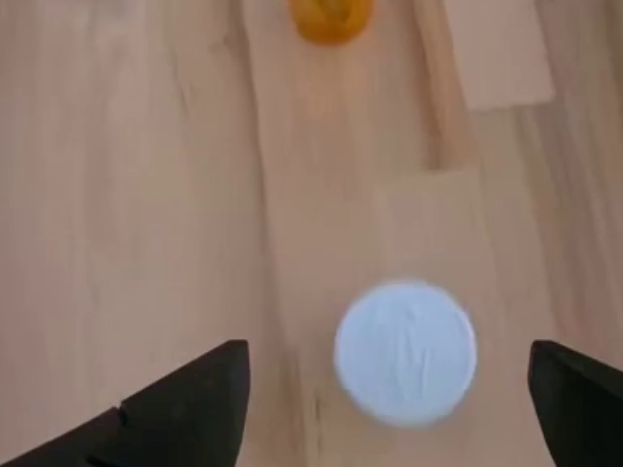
Input: Using screen coordinates where y increases downward, is the dy needed to move a cursor from the white-capped bottle located at x=405, y=353 to the small orange bottle located at x=329, y=5 negative or positive?
Output: negative
Input: In a top-to-bottom list of what's in the photo, would the small orange bottle located at x=329, y=5 be placed ahead of the white-capped bottle located at x=405, y=353?
Output: yes
Input: If you covered the half of the photo that does show the white-capped bottle located at x=405, y=353, which half would stay visible, left or right?
Output: left
Input: For the shortest reach from an image edge to the white-capped bottle located at x=405, y=353, should the arm enter from the right or left edge?
Output: right
